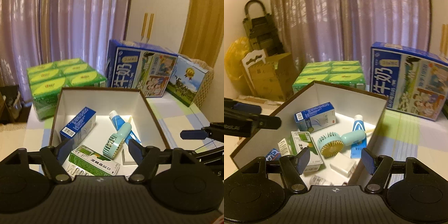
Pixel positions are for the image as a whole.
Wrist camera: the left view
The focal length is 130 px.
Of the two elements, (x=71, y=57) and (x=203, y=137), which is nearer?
(x=203, y=137)

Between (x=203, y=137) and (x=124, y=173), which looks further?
(x=124, y=173)

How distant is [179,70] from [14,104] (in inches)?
58.25

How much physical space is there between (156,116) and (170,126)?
2.73 inches

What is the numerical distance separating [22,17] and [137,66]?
125.6 centimetres

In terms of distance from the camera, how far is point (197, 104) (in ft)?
2.973

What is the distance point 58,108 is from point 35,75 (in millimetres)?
227

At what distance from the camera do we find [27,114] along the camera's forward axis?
1.316m

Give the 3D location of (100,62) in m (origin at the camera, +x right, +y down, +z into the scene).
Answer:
(-0.123, -0.565, 1.402)

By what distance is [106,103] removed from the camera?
42.0cm

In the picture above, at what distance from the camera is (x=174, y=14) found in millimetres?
558

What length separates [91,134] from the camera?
39.3 cm

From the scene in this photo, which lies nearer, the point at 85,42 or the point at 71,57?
the point at 85,42

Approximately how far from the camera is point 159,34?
759 millimetres

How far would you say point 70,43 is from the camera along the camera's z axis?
120.0 centimetres

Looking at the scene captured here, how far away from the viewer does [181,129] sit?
473 millimetres

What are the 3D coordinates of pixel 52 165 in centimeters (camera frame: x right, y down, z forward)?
(-3.7, 3.5, 7.1)

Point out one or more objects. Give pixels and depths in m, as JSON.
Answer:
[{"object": "box", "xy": [153, 119], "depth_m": 0.325}, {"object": "milk case", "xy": [139, 69], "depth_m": 0.461}, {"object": "blister strip", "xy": [75, 170], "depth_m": 0.252}, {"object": "green packs", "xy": [62, 81], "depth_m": 0.409}]
